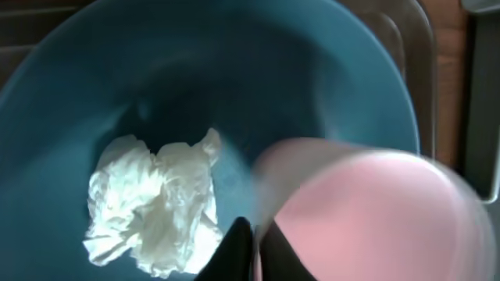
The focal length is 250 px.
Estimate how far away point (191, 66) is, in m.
0.14
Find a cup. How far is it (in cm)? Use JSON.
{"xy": [375, 211], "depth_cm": 12.3}
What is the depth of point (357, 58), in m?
0.13
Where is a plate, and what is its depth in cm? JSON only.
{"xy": [196, 71], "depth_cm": 13.8}
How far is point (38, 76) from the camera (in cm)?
8.6
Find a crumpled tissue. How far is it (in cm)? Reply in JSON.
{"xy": [152, 198], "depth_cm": 12.0}
